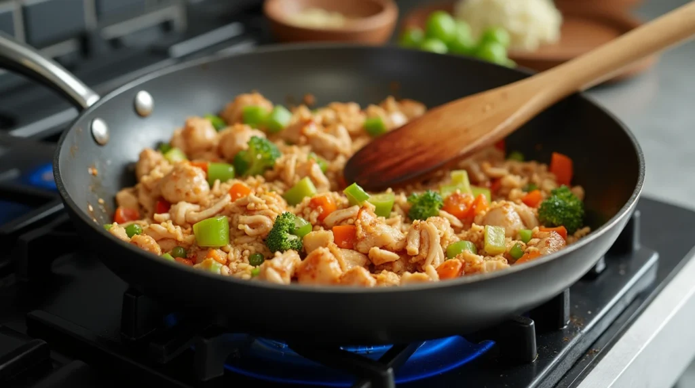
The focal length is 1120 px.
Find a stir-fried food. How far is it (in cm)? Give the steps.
Pixel: (327, 221)
Edge pixels: (122, 190), (581, 218)
Apparent size = √((581 − 122)² + (218 − 190)²) = 460 px
Actual size ≈ 22.1 cm
Depth = focal length × actual size / apparent size = 1120 × 22.1 / 460 = 53.8 cm
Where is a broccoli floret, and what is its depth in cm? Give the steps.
Pixel: (256, 157)
Edge pixels: (235, 170), (275, 145)
Apparent size = √((275 − 235)² + (170 − 145)²) = 47 px
Actual size ≈ 2.5 cm
Depth = focal length × actual size / apparent size = 1120 × 2.5 / 47 = 59.6 cm
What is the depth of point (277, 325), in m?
0.433
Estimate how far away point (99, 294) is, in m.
0.519
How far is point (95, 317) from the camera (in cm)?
50.4
